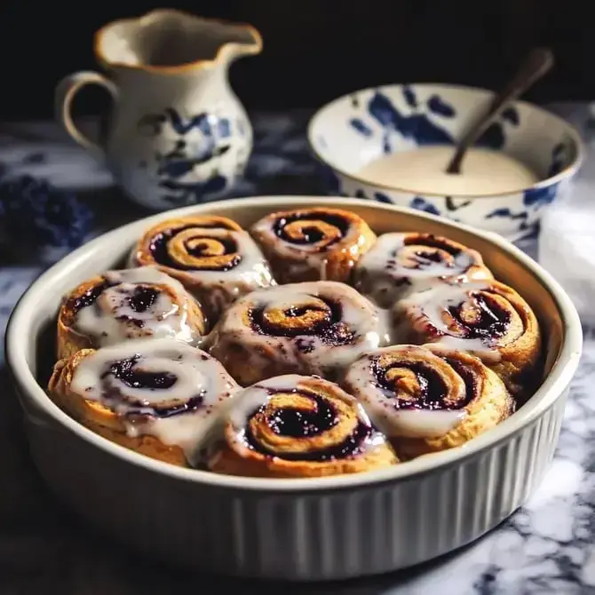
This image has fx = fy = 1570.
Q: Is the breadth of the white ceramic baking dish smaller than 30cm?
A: Yes
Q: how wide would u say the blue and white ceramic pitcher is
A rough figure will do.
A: 12cm
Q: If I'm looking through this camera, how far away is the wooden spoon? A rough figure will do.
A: 100cm
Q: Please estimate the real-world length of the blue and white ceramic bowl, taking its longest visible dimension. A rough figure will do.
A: 17cm
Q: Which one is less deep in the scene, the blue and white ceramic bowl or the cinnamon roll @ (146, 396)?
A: The cinnamon roll
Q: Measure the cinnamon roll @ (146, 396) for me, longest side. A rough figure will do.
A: 8cm
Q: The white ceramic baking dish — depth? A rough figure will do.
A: 66cm
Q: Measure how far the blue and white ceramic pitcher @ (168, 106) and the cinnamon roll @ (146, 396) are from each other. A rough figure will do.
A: 27cm
